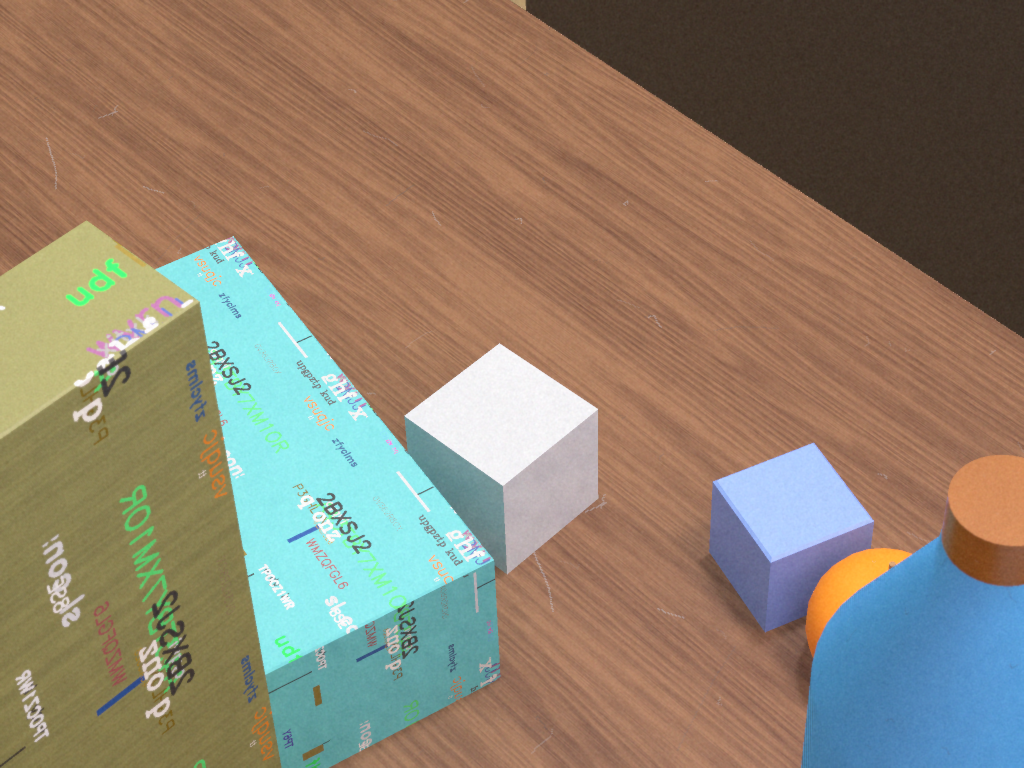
Input: Is the camera closer to point x=257, y=715 than to point x=378, y=380?
Output: Yes.
Input: Is it more than 200 cm from the camera to the cube at x=508, y=453?
Output: No.
Input: Distance of the block at x=784, y=531 from the lens? No need to be exact. Answer in a sentence.
Output: I'd estimate 92 cm.
Input: I'd like the distance from the camera to point x=119, y=46. No need to be exact. Tell me briefly.
Output: 122 cm, roughly.
